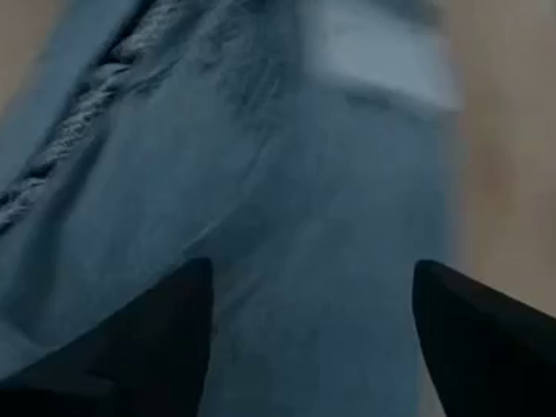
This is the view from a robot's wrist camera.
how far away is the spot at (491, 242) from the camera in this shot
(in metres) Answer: Roughly 0.219 m.
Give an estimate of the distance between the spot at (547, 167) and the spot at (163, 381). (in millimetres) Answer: Roughly 232 mm.
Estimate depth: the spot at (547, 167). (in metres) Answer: Roughly 0.246 m.
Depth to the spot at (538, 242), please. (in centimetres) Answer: Roughly 22.7 cm.
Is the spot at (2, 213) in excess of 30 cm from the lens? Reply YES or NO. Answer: NO.
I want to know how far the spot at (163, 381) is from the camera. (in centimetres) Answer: Roughly 7.3 cm.
